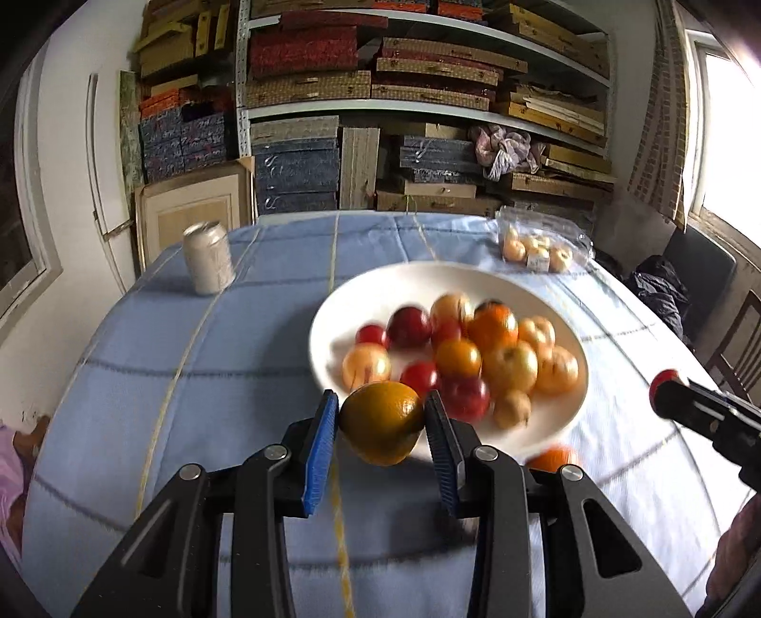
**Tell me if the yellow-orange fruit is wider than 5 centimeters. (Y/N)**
N.

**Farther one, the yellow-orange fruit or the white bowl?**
The white bowl.

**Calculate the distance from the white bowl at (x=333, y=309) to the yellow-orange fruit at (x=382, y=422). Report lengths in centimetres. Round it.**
About 18 centimeters.

